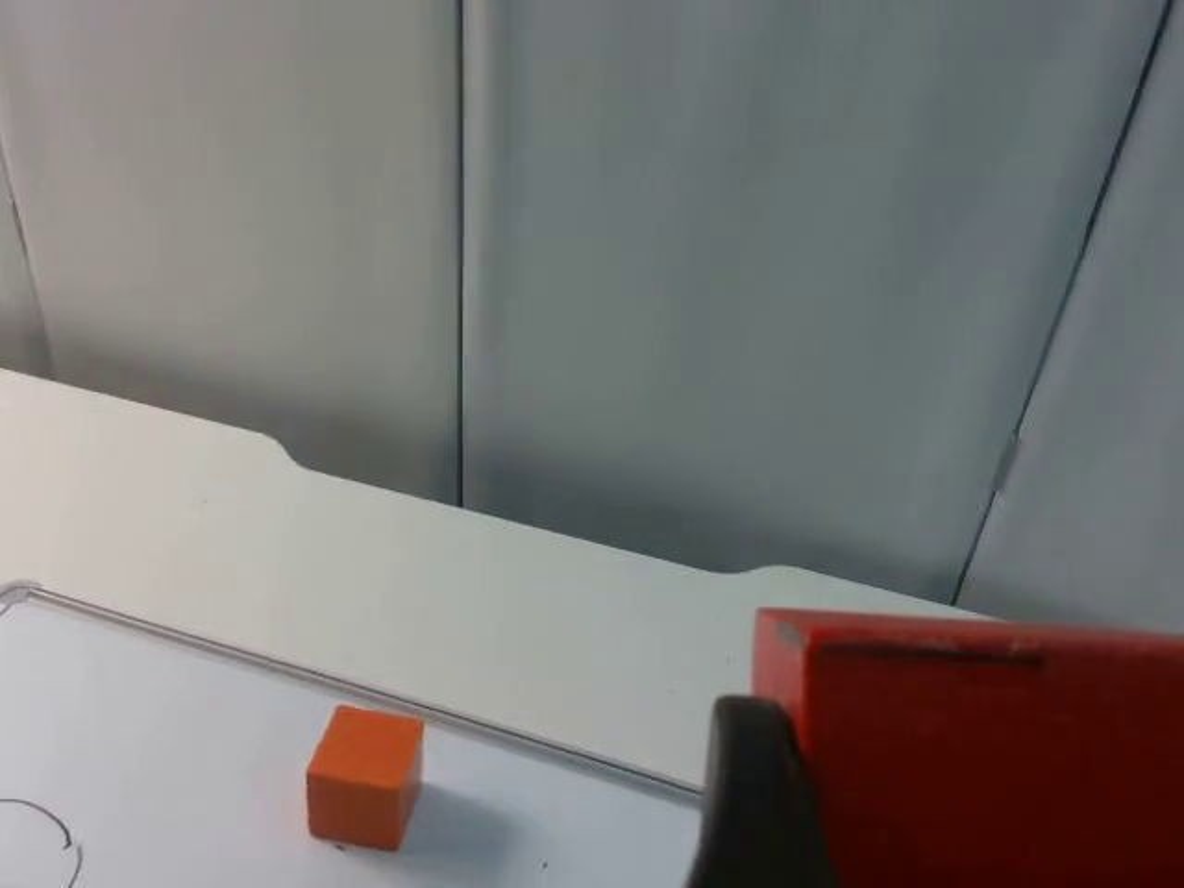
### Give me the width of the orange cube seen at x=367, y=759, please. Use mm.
61 millimeters

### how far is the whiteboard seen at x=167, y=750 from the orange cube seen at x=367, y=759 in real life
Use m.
0.140 meters

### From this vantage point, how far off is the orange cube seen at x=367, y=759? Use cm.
58.0 centimeters

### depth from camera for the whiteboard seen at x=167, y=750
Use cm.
64.2 centimeters

